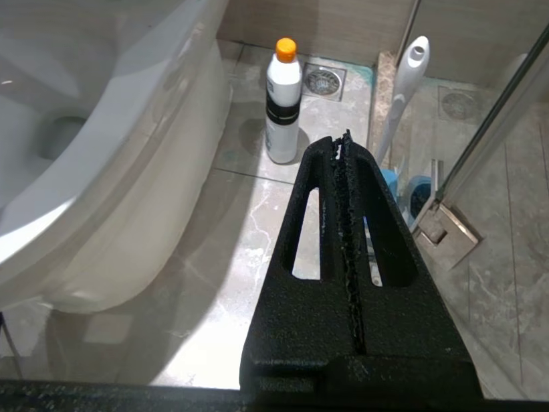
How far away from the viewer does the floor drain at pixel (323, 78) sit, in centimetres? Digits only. 96.8
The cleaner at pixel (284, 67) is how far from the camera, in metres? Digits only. 0.671
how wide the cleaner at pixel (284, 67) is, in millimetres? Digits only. 56
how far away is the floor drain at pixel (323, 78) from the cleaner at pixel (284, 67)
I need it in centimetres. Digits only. 31.2
